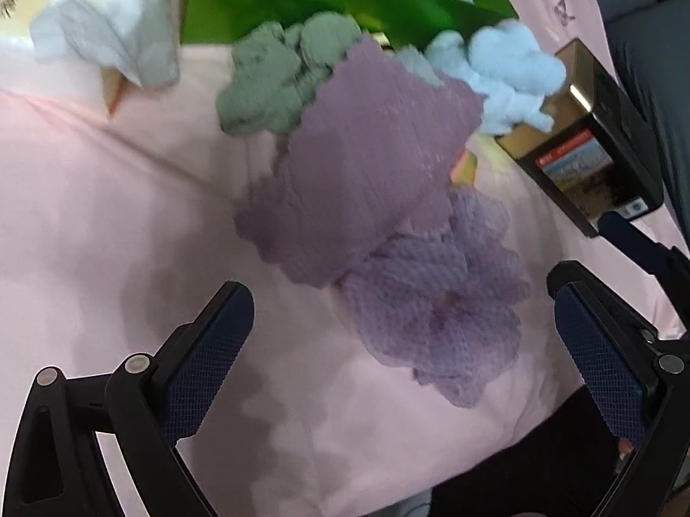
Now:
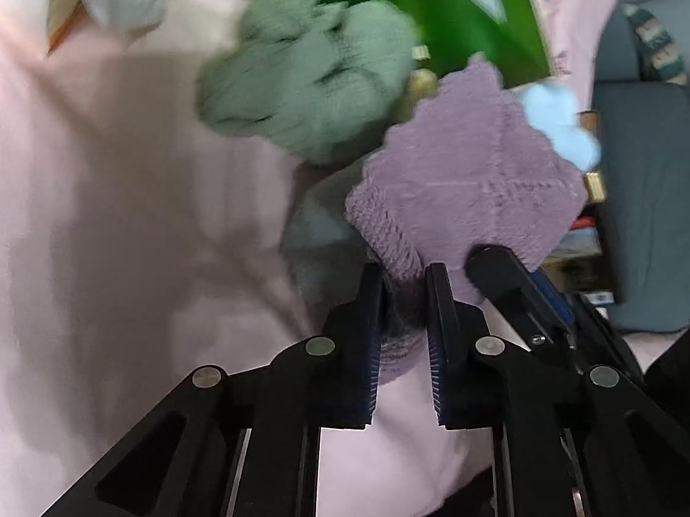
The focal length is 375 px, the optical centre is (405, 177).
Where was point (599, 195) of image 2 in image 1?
[587, 108]
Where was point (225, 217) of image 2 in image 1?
[251, 189]
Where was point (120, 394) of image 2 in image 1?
[185, 317]
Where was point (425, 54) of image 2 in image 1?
[383, 39]
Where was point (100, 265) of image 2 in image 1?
[167, 232]
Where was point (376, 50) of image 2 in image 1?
[325, 49]
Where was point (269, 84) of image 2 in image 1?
[255, 91]
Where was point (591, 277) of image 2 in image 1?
[618, 189]
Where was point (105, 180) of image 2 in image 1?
[164, 180]
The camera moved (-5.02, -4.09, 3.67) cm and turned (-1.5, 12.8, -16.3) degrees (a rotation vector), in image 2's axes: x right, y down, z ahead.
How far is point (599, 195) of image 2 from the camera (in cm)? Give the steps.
Same point in image 1: (587, 108)
Lens distortion: too large to triangulate
Estimated depth ~ 24.6 cm
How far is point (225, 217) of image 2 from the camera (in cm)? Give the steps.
Same point in image 1: (251, 189)
Lens distortion: too large to triangulate
Estimated depth ~ 12.4 cm
